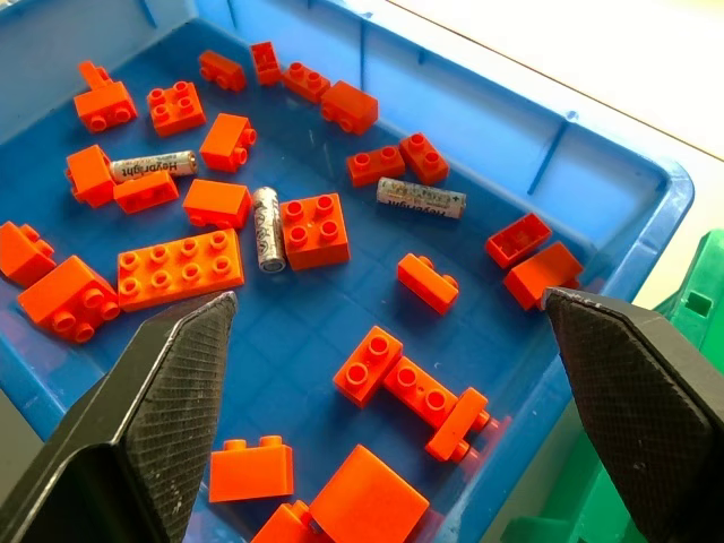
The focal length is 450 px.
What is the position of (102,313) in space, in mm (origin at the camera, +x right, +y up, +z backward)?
(-121, -21, -211)

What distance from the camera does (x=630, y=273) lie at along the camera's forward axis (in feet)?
0.538

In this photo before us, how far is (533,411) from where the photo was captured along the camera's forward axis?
141mm

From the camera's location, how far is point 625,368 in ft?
0.235

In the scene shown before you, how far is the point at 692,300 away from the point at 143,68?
1.138ft

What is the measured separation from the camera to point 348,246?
23.9 cm

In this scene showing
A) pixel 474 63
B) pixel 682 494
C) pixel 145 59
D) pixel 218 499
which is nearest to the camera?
pixel 682 494

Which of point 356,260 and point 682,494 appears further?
point 356,260

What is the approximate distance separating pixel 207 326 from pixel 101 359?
6.26 inches

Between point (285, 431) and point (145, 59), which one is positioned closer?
point (285, 431)

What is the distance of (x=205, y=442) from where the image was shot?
0.078 meters

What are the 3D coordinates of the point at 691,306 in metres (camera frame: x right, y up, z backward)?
(0.117, -0.012, -0.154)

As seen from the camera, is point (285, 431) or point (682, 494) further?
point (285, 431)

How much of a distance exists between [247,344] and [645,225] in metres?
0.178

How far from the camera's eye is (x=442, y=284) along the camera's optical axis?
8.33 inches

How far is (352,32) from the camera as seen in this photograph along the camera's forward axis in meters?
0.238

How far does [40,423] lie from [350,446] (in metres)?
0.113

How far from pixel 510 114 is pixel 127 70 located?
0.265m

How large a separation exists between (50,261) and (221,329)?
194 mm

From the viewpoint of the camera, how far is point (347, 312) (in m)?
0.221

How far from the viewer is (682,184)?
0.179m

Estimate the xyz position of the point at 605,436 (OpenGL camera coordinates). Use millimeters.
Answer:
(44, -29, -78)

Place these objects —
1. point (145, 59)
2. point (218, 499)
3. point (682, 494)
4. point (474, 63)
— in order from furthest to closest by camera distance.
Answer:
1. point (145, 59)
2. point (474, 63)
3. point (218, 499)
4. point (682, 494)
